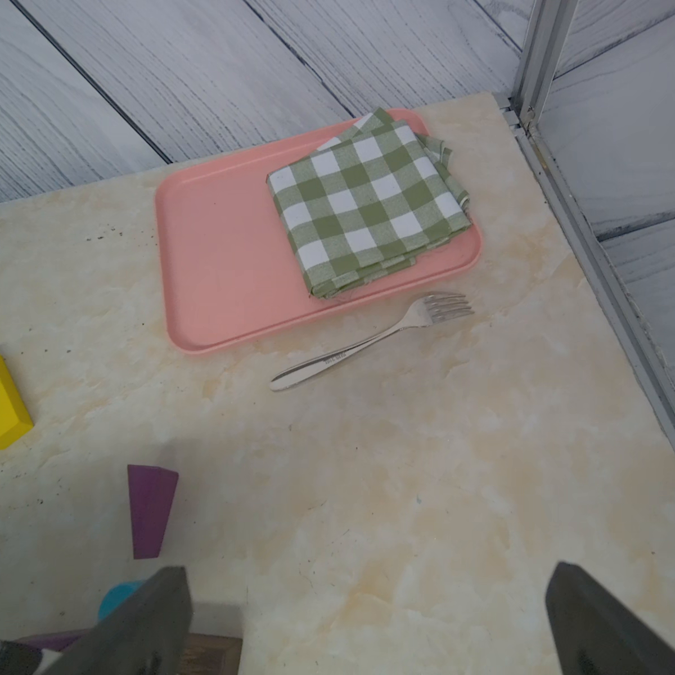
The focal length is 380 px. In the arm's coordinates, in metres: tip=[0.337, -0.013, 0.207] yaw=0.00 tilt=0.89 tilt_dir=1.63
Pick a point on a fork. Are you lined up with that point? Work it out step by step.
Fork: pixel (437, 307)
Spot straight below the gripper: (393, 554)
Offset right in the image ≈ 0.042 m
Offset up in the image ≈ 0.186 m
Image right, in the arm's axes = (cos(yaw), sin(yaw)) = (cos(0.00), sin(0.00)) = (1.000, 0.000)
Image up, in the arm's axes = (-sin(yaw), cos(yaw)) = (0.000, 1.000)
Move = offset right · image right + offset up · image up = 0.042 · (1.000, 0.000) + 0.186 · (0.000, 1.000) = (0.042, 0.186) m
Goal = tip + move = (0.337, -0.013) + (0.042, 0.186) = (0.379, 0.173) m
Distance to move = √(0.042² + 0.186²) = 0.191 m
Lined up (within 0.02 m)? 0.191 ≥ 0.02, so no
